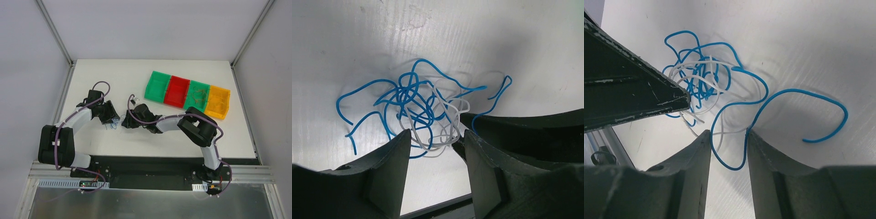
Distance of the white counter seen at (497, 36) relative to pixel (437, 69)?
0.069 meters
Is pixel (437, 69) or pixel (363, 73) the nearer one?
pixel (363, 73)
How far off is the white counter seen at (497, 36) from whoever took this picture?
0.172 meters
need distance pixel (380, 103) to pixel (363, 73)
0.030 meters
